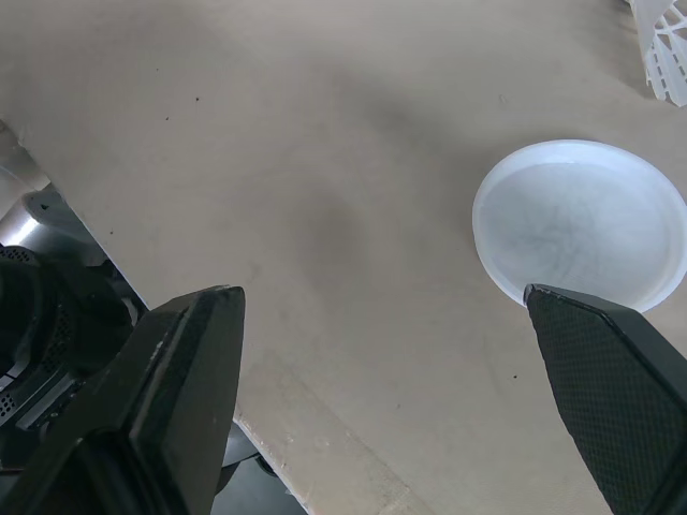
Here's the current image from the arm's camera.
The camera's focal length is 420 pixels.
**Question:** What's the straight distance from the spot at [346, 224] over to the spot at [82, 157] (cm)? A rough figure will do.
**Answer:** 15 centimeters

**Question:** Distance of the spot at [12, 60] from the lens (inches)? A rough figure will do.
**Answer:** 10 inches

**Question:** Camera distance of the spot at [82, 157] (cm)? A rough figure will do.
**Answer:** 21 centimeters

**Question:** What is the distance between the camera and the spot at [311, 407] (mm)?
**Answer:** 138 millimeters

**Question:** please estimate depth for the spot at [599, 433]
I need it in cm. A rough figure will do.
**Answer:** 7 centimeters

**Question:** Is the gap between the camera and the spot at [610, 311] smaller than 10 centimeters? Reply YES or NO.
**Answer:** YES

